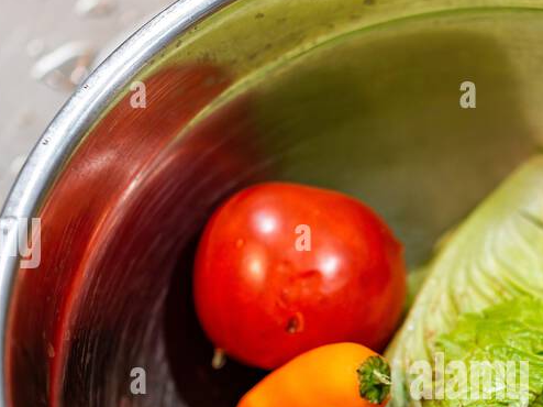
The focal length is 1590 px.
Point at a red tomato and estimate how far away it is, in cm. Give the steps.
Location: (297, 274)
Opposite edges: (192, 277), (403, 270)
Size in pixels = √((403 - 192)² + (277 - 270)²) = 211 px
Real size ≈ 6.5 cm
Distance from the camera = focal length × real size / size in pixels = 1590 × 6.5 / 211 = 49.0 cm
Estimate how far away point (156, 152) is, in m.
0.481
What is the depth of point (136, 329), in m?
0.501
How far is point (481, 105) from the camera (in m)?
0.531
